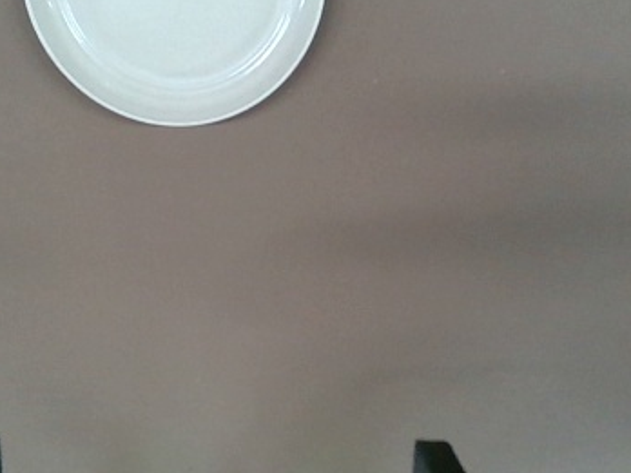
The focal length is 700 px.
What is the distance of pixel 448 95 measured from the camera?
518 millimetres

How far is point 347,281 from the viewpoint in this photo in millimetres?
573

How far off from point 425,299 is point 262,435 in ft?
0.621

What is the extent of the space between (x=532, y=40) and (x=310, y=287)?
249mm

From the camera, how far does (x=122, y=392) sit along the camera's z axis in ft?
1.951

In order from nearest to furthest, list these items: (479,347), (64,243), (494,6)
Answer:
(494,6) → (64,243) → (479,347)

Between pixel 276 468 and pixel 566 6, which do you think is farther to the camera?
pixel 276 468

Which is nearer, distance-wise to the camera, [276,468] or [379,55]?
[379,55]

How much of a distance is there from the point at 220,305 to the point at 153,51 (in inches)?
8.25

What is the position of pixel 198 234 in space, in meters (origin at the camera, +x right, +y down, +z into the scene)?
(-0.091, -0.002, 0.543)

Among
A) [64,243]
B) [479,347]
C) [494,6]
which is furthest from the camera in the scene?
[479,347]

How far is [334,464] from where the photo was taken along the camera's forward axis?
64.6 cm

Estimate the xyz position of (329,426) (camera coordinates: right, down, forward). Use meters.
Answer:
(0.011, 0.167, 0.629)

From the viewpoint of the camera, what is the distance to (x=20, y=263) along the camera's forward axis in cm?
53.7

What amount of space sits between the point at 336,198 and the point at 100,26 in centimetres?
21.4

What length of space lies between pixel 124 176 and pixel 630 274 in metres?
0.415

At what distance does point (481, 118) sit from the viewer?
1.735 ft

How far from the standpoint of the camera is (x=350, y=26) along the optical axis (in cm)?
49.1

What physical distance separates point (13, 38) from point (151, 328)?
0.250 m

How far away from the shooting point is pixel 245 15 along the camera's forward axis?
47.6cm

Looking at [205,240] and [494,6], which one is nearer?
[494,6]

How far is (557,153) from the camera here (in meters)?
0.546

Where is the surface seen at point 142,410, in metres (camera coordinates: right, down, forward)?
(-0.150, 0.150, 0.604)
